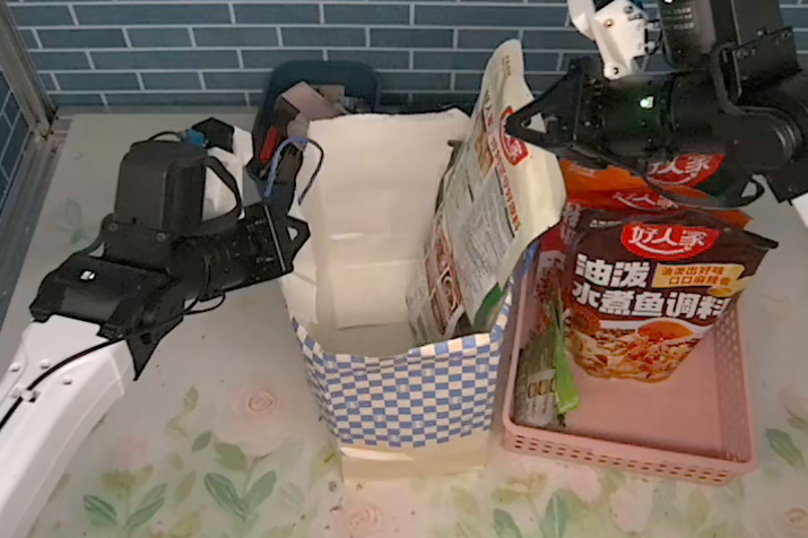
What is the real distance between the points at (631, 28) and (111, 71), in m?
0.85
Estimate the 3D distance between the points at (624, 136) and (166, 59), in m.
0.81
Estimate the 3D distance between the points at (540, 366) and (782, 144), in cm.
50.0
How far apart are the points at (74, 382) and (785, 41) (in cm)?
48.1
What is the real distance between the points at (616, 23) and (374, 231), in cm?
45.4
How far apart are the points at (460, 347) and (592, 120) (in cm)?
22.3
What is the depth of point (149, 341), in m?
0.57
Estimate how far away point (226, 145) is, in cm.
73.0
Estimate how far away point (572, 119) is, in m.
0.58
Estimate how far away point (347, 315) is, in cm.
102.1
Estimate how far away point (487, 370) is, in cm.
72.3
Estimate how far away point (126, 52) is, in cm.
119.1
